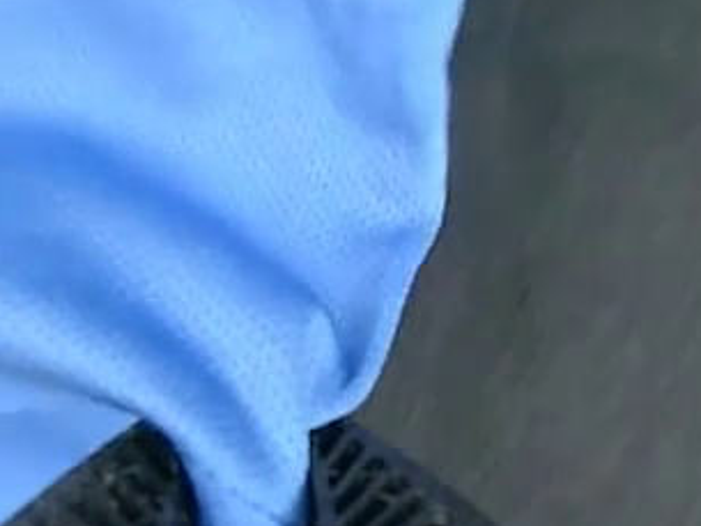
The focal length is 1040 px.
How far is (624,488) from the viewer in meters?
0.24

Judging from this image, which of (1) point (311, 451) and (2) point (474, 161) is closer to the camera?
(1) point (311, 451)

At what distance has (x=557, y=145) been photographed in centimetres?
20.5

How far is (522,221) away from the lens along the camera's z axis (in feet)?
0.69

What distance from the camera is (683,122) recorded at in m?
0.20

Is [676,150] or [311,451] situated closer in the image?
[311,451]

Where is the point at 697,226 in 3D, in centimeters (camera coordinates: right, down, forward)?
(6.9, -0.7, 21.3)

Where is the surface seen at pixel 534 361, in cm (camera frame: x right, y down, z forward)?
(3.9, 2.1, 22.6)

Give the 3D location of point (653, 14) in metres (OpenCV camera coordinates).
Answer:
(0.056, -0.046, 0.195)

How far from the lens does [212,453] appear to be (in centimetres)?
11.9

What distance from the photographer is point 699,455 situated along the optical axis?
237 millimetres

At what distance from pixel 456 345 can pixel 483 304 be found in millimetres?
11

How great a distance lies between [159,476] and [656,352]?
0.464ft

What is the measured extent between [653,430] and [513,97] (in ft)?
0.27

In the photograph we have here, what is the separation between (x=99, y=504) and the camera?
0.11 metres

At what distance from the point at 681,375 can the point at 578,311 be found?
28 mm

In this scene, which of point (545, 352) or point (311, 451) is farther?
point (545, 352)

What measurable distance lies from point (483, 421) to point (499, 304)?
0.03m

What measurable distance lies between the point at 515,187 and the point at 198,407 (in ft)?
0.35

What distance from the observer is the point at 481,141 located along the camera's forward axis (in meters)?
0.20

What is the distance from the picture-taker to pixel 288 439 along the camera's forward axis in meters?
0.12
